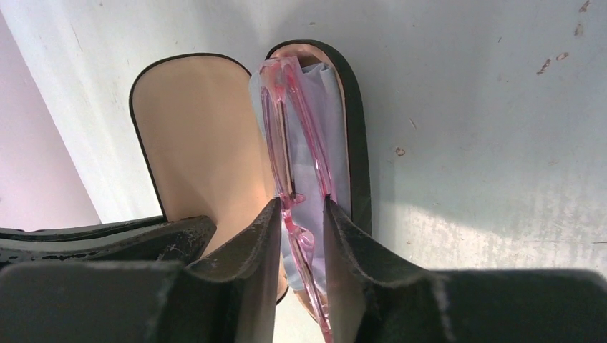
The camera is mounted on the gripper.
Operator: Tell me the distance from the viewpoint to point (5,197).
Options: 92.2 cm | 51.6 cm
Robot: 51.6 cm
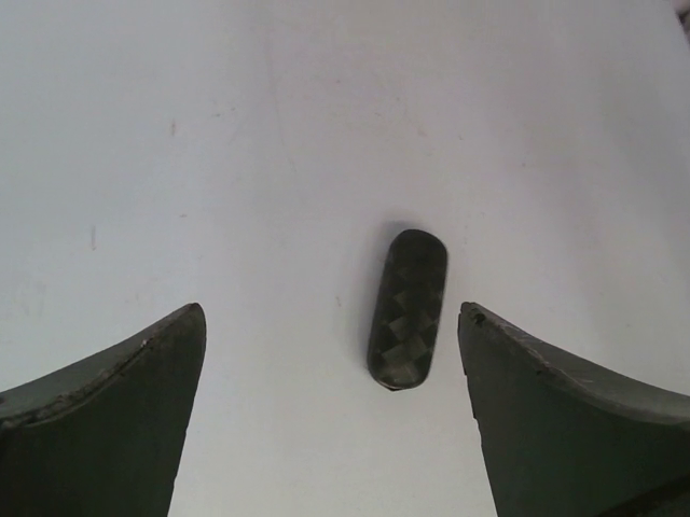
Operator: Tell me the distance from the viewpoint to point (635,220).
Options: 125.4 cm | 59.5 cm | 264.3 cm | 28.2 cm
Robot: 59.5 cm
